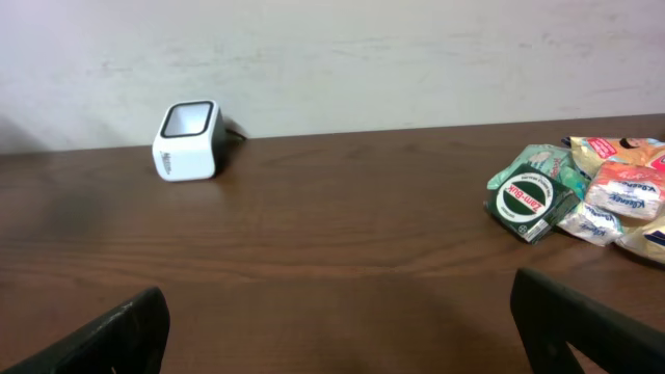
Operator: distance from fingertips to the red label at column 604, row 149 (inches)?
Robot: My estimate: 16.0 inches.
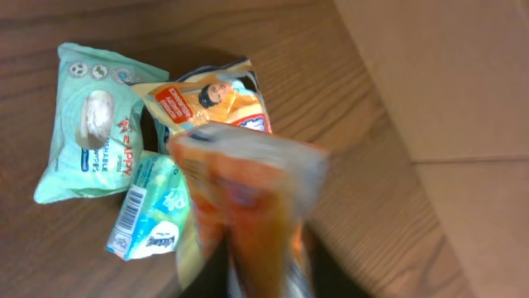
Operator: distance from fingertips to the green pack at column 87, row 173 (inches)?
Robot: My estimate: 5.9 inches.
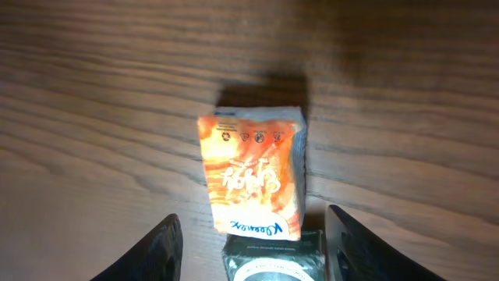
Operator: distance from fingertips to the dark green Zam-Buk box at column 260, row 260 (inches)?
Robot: My estimate: 2.8 inches.
